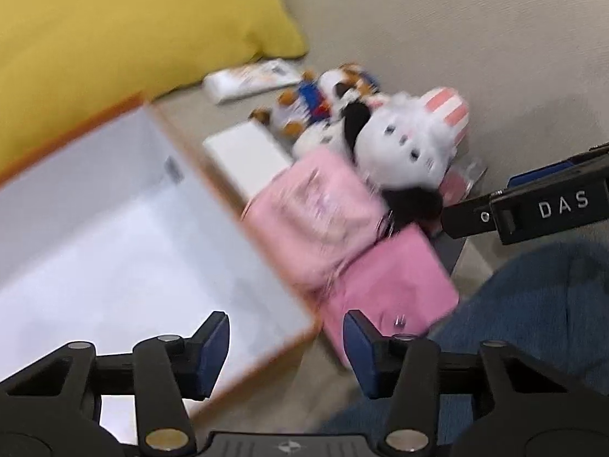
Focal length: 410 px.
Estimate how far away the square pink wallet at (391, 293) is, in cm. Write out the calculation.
Real span ≈ 10.5 cm
Edge pixels: (324, 331), (441, 265)
Apparent span = sqrt((441 - 324)^2 + (331 - 265)^2) = 134 px
Distance from the camera = focal length * real span / apparent span = 410 * 10.5 / 134 = 32.1 cm
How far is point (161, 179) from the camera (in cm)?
33.6
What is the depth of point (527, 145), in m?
0.305
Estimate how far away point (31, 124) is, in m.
0.320
